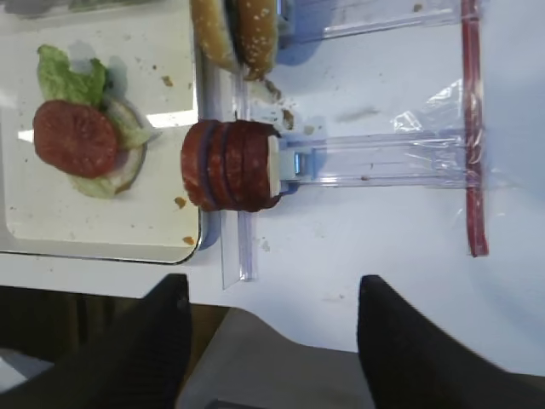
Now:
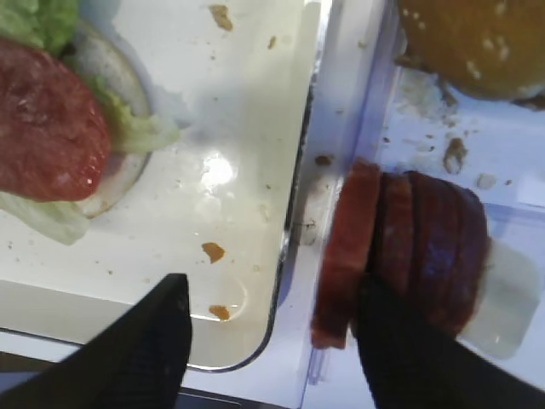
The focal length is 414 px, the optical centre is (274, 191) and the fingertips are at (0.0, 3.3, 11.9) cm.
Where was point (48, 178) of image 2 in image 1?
[93, 163]
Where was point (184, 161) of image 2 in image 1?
[161, 154]
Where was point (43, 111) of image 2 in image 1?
[90, 131]
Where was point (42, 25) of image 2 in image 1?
[89, 97]
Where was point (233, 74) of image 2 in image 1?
[176, 105]
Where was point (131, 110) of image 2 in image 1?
[126, 126]
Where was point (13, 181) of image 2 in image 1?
[80, 169]
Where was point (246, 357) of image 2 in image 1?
[190, 252]
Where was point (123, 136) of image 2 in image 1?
[124, 140]
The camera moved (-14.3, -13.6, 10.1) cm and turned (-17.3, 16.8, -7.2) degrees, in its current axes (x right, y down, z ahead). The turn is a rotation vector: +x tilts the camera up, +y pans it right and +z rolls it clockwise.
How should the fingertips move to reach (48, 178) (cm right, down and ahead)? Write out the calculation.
Match in image 1: (93, 163)
Lens distortion: small
Without the rotation = (93, 163) rotated by (17.3, -16.8, 7.2) degrees = (-90, -31)
Shift in y = -31 - 178 = -209 px
Pixels from centre = -31 - 191 = -222 px
Depth = (focal length * move down - pixels from centre * move ahead) / shift = (414 * (-13.6) - (-222) * 10.1) / (-209) = (-5630.4 - (-2242.2)) / (-209) = -3388.2 / (-209) = 16.2 cm
Right of the camera = (x - centre x) * depth / focal length = (48 - 274) * 16.2 / 414 = -8.8 cm
Down from the camera = (y - centre y) * depth / focal length = (178 - 191) * 16.2 / 414 = -0.5 cm
Offset = (right, down, depth) - fingertips = (-8.8, -0.5, 16.2) - (0.0, 3.3, 11.9) = (-8.8, -3.8, 4.3) cm
Is that point where the fingertips would close? no
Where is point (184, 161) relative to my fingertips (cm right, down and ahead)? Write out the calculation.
Match in image 1: (161, 154)
Lens distortion: small
Without the rotation = (161, 154) rotated by (17.3, -16.8, 7.2) degrees = (12, -23)
Shift in y = -23 - 161 = -184 px
Pixels from centre = -23 - 191 = -214 px
Depth = (focal length * move down - pixels from centre * move ahead) / shift = (414 * (-13.6) - (-214) * 10.1) / (-184) = (-5630.4 - (-2161.4)) / (-184) = -3469 / (-184) = 18.9 cm
Right of the camera = (x - centre x) * depth / focal length = (184 - 274) * 18.9 / 414 = -4.1 cm
Down from the camera = (y - centre y) * depth / focal length = (161 - 191) * 18.9 / 414 = -1.4 cm
Offset = (right, down, depth) - fingertips = (-4.1, -1.4, 18.9) - (0.0, 3.3, 11.9) = (-4.1, -4.7, 7.0) cm
Is that point where the fingertips would close? no
